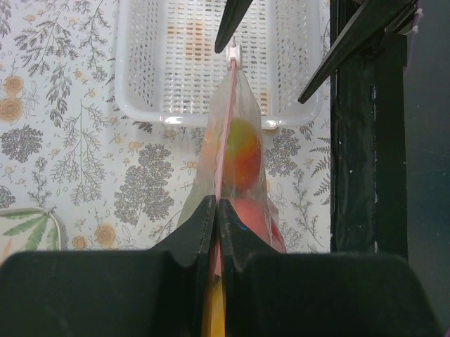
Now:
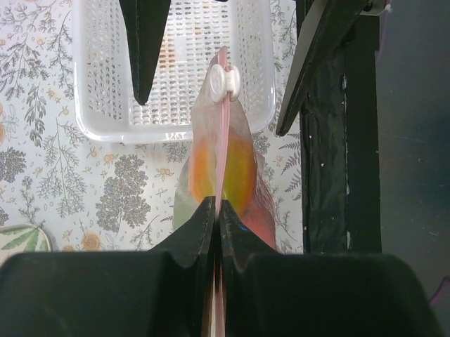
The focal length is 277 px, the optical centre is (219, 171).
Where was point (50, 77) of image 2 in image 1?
[78, 58]
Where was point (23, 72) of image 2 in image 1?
[50, 50]
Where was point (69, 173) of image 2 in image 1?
[88, 158]
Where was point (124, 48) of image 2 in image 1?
[160, 37]
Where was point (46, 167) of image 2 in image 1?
[64, 149]
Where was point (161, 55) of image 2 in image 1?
[197, 48]
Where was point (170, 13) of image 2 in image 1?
[209, 9]
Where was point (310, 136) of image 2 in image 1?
[339, 142]
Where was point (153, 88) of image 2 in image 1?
[186, 79]
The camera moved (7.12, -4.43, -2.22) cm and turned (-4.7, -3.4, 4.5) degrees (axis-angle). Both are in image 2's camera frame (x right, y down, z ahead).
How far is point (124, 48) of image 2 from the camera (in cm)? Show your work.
Match in image 1: (160, 37)
Lens distortion: small
Corrected for the turn = (160, 37) rotated by (4.7, 3.4, -4.5) degrees = (163, 14)
Disparity in x = 163 − 124 = 39 px
Pixels from centre = 163 − 219 = -56 px
Depth = (focal length × move right − pixels from centre × move ahead) ÷ disparity = (277 × 7.12 − (-56) × (-2.22)) ÷ 39 = (1972.24 − 124.32) ÷ 39 = 1847.92 ÷ 39 = 47.4 cm
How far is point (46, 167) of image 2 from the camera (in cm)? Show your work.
Match in image 1: (64, 149)
Lens distortion: small
Corrected for the turn = (64, 149) rotated by (4.7, 3.4, -4.5) degrees = (82, 138)
Disparity in x = 82 − 46 = 36 px
Pixels from centre = 82 − 219 = -137 px
Depth = (focal length × move right − pixels from centre × move ahead) ÷ disparity = (277 × 7.12 − (-137) × (-2.22)) ÷ 36 = (1972.24 − 304.14) ÷ 36 = 1668.1 ÷ 36 = 46.3 cm
